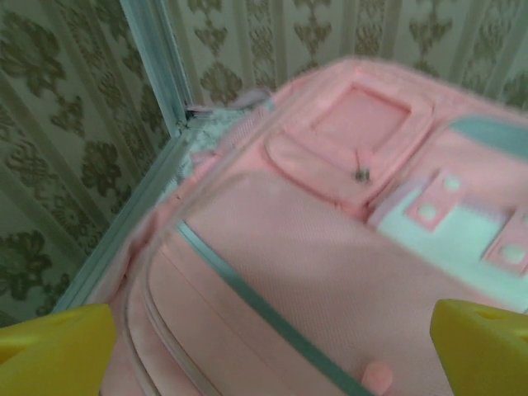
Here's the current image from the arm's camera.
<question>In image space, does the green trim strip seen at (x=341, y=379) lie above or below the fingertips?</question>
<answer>below</answer>
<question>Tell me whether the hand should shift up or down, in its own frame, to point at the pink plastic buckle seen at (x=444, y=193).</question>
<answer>down</answer>
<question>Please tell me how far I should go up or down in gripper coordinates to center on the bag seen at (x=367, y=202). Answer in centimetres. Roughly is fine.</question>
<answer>down by 5 centimetres</answer>
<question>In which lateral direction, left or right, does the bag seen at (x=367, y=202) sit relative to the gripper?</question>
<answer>right</answer>
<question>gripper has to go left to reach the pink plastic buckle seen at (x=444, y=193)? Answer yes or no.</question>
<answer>no</answer>
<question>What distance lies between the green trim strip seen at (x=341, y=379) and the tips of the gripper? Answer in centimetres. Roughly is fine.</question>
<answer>roughly 11 centimetres</answer>
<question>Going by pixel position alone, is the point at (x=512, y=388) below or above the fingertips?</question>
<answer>below</answer>
